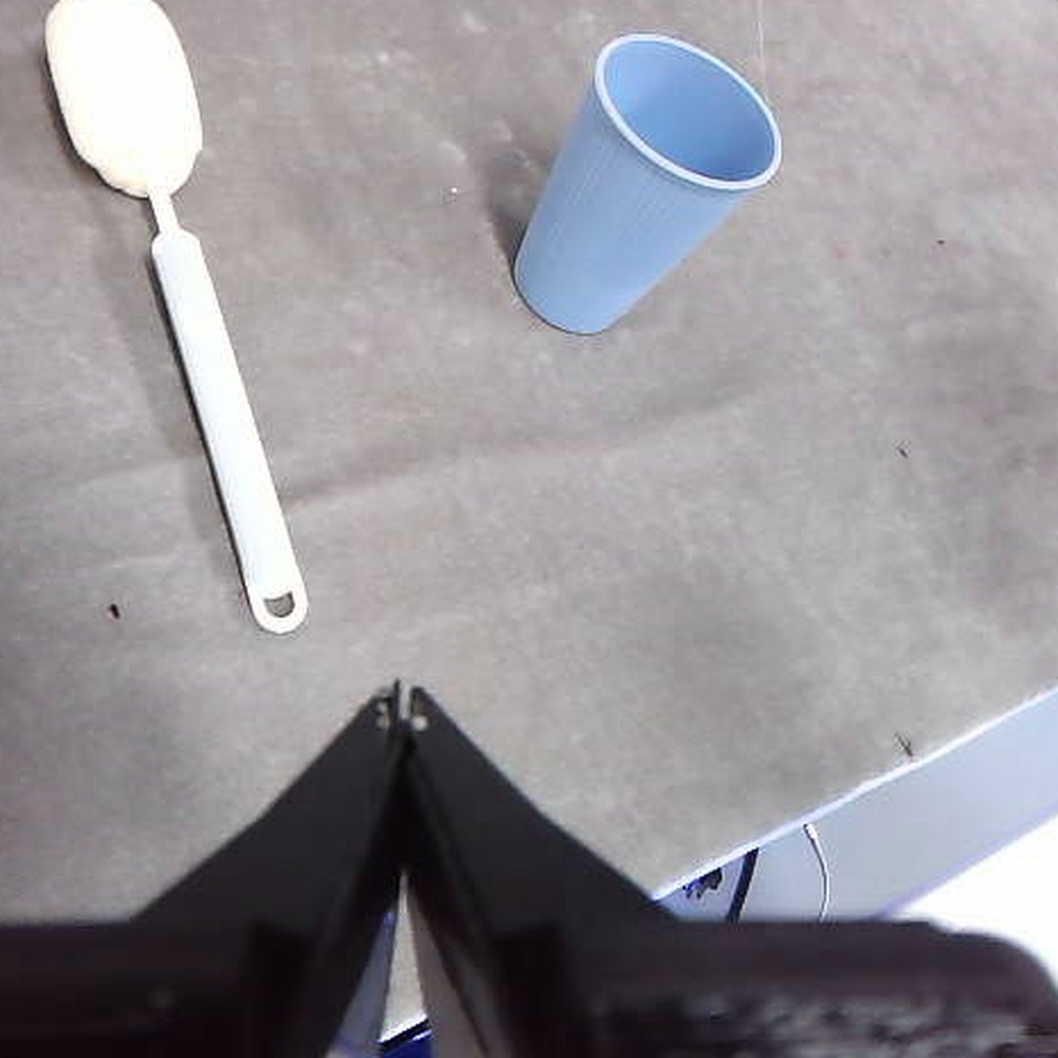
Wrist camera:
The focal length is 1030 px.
I want to know how far the handle is from the camera. A rough figure will do. Don't use digits.
Three hundred seventy millimetres.
the cup, width
A rough figure will do. Don't use digits.
Sixty-eight millimetres.
